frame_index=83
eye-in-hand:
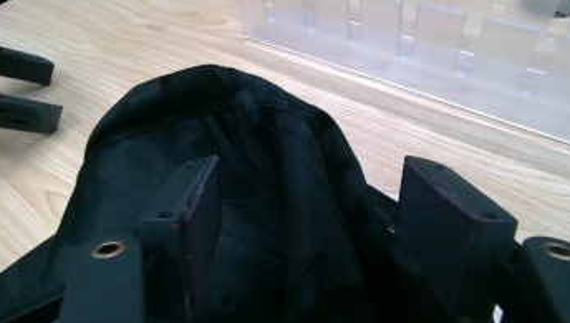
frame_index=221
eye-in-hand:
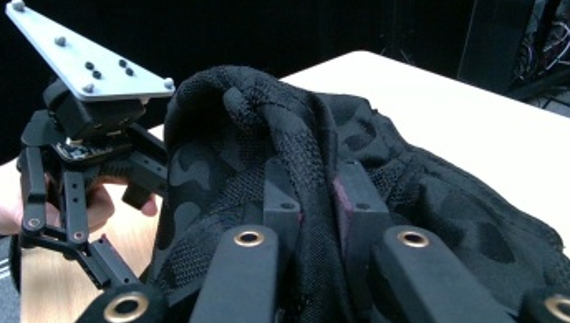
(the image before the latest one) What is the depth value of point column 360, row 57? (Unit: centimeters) approximately 27.3 centimetres
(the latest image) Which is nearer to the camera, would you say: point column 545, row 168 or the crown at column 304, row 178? the crown at column 304, row 178
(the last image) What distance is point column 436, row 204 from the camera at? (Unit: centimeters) approximately 9.7 centimetres
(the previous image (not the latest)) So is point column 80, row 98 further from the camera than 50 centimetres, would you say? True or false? false
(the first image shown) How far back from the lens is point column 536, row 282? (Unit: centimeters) approximately 6.0 centimetres
